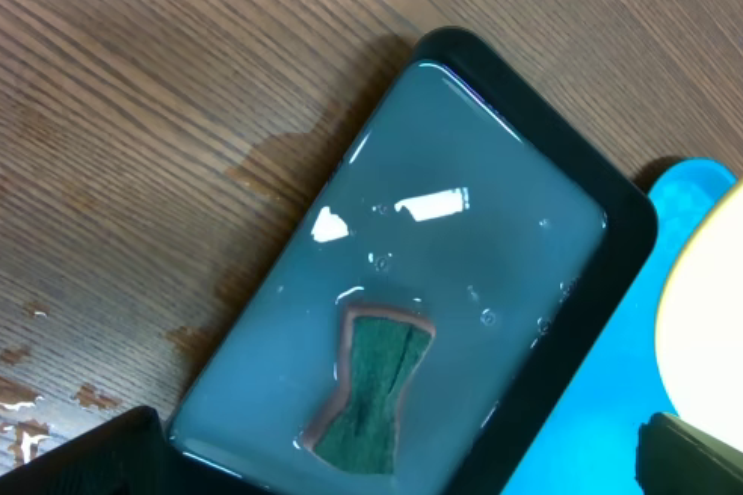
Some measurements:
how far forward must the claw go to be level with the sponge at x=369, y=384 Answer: 13.9 cm.
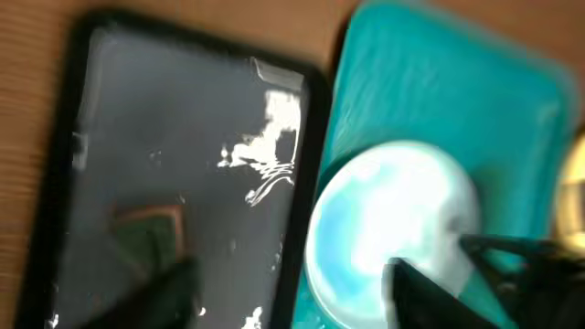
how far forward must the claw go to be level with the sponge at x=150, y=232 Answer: 10.0 cm.
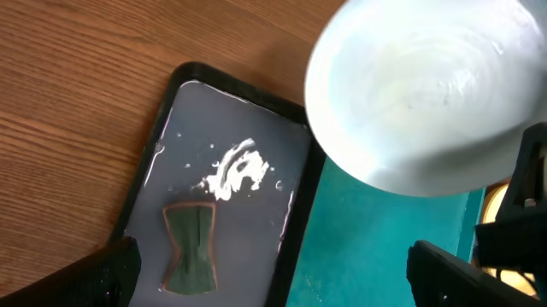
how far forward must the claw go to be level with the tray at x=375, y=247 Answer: 21.4 cm.
